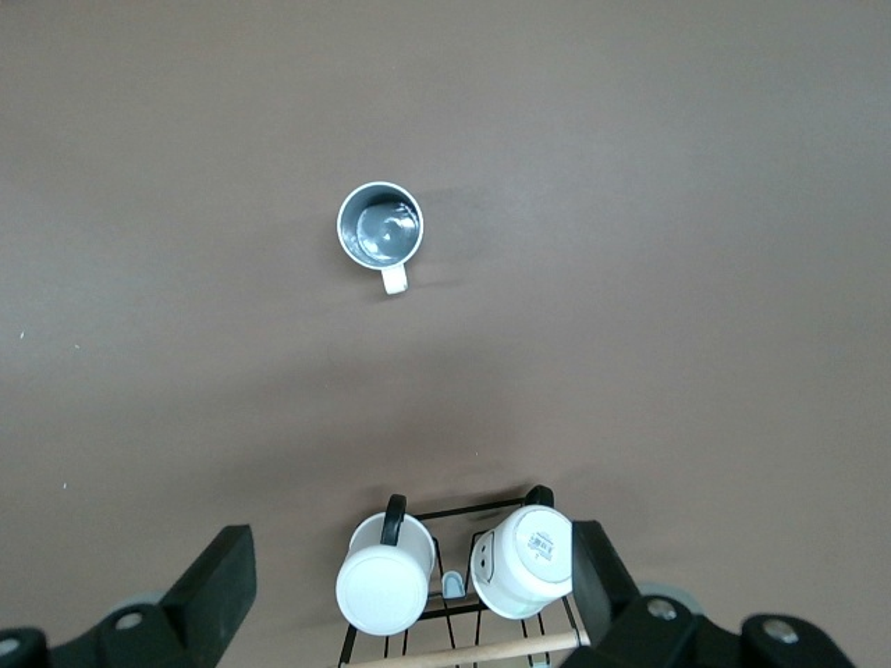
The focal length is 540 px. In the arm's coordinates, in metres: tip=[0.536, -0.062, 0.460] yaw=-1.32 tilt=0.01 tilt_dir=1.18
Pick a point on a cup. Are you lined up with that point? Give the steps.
Cup: pixel (387, 564)
Going straight down, the gripper lands at: (440, 344)
Gap right in the picture ≈ -0.051 m
Gap up in the picture ≈ -0.192 m
Picture right, in the arm's axes = (cos(yaw), sin(yaw)) = (cos(-1.32), sin(-1.32)) = (0.248, -0.969)
Picture up, in the arm's axes = (-sin(yaw), cos(yaw)) = (0.969, 0.248)
Move = gap right * picture right + gap up * picture up = -0.051 * (0.248, -0.969) + (-0.192) * (0.969, 0.248) = (-0.199, 0.002) m
Target = tip + move = (0.536, -0.062) + (-0.199, 0.002) = (0.337, -0.060) m
Length of the move = sqrt((-0.199)^2 + 0.002^2) = 0.199 m
Lined up (within 0.02 m)? 0.199 >= 0.02, so no
